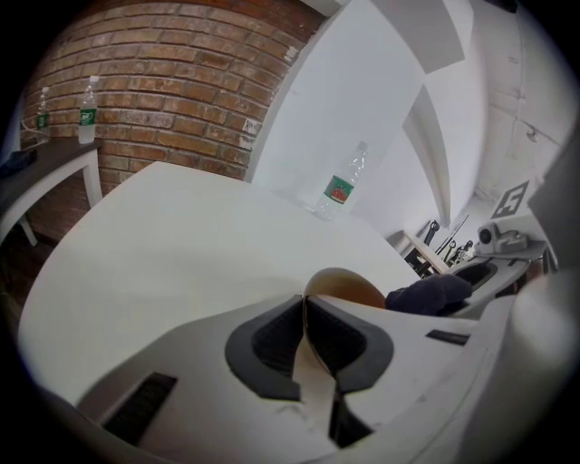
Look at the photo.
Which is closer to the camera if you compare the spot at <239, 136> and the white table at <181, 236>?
the white table at <181, 236>
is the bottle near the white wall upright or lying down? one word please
upright
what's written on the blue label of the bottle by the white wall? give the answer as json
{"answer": "the label isn't blue, it's green with some red on it, and the writing is too blurry to read"}
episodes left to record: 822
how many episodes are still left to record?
there are 822 episodes left to record.
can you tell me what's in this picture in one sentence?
a gripper with black fingers is over a white table with a clear plastic bottle and a rounded tan object on it, in a room with a brick wall.
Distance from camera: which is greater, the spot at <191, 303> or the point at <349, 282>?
the point at <349, 282>
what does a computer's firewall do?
it filters network traffic to block connections that aren't allowed.
